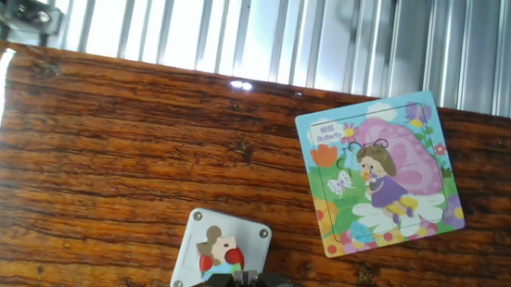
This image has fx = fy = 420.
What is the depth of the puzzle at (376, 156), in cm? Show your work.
True size ≈ 14.6 cm
Edge pixels: (365, 103), (395, 242)
Size in pixels = sqrt((395 - 365)^2 + (242 - 103)^2) = 142 px
Depth = focal length * true size / size in pixels = 420 * 14.6 / 142 = 43.2 cm
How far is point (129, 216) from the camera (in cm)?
41.4
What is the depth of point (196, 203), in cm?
42.0
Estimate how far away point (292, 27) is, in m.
0.449
